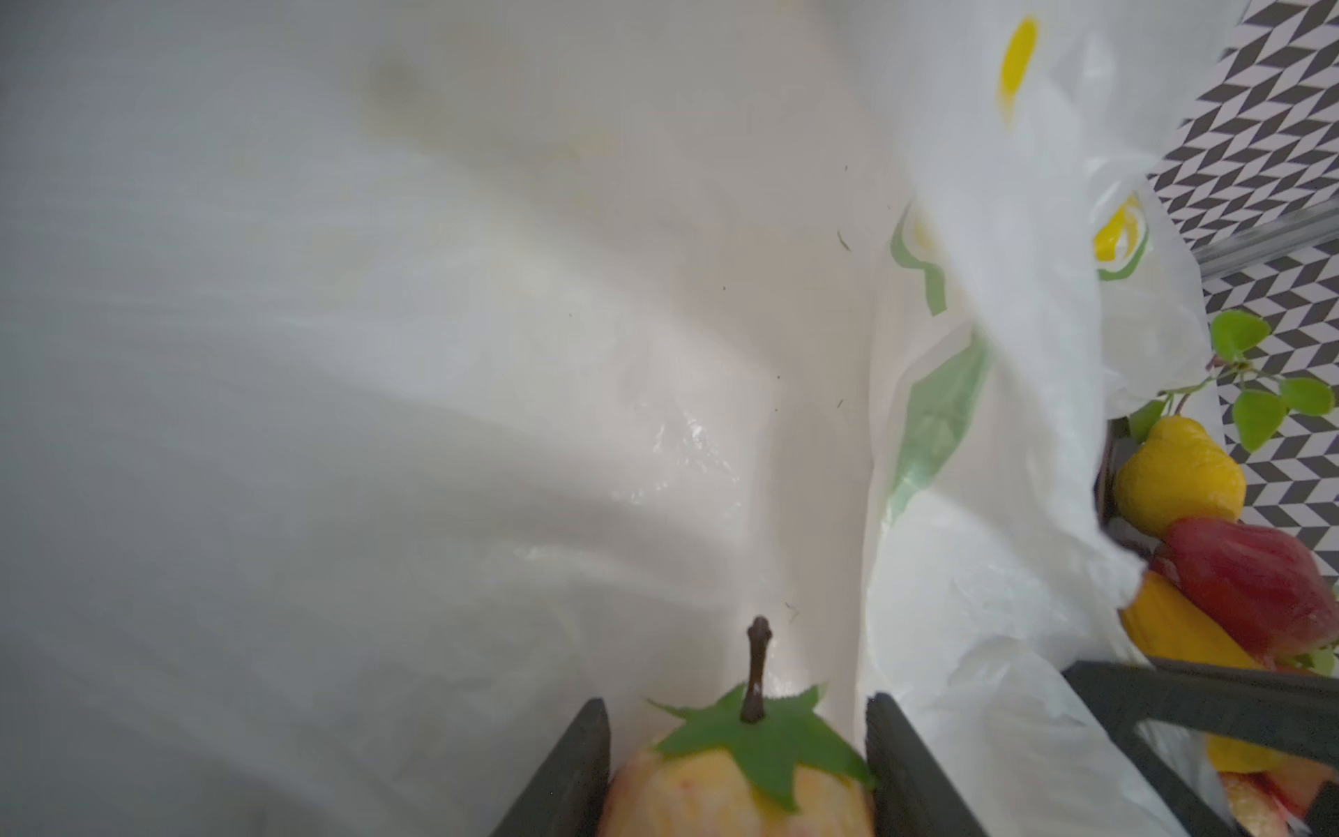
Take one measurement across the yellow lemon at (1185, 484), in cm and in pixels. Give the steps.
Physical span ~ 6.1 cm
Edge pixels: (1147, 534), (1217, 444)
Apparent span = sqrt((1217 - 1147)**2 + (534 - 444)**2) = 114 px
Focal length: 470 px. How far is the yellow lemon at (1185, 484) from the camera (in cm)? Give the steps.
Depth = focal length * physical span / apparent span = 470 * 6.1 / 114 = 25.1 cm
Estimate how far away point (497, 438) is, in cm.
10.1
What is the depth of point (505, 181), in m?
0.106
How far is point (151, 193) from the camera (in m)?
0.074
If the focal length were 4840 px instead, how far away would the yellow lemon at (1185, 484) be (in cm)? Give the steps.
Depth = focal length * physical span / apparent span = 4840 * 6.1 / 114 = 259.0 cm
